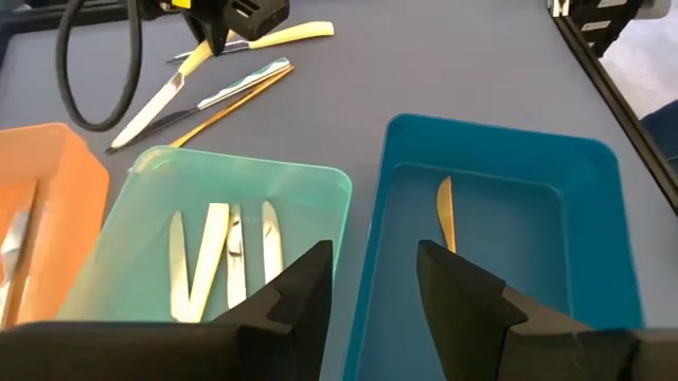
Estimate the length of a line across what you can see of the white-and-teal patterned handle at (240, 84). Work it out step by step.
Actual span: about 11.8 cm
Opposite edges: (199, 107), (288, 60)
Apparent span = sqrt((288 - 199)^2 + (107 - 60)^2) = 101 px
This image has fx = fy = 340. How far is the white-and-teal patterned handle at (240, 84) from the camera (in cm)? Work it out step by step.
Distance from the camera = focal length * actual span / apparent span = 340 * 11.8 / 101 = 39.7 cm
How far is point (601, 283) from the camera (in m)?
0.251
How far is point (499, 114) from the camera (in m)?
0.375
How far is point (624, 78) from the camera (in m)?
1.321
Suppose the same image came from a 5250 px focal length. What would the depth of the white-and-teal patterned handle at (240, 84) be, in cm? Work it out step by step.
Distance from the camera = focal length * actual span / apparent span = 5250 * 11.8 / 101 = 613.4 cm
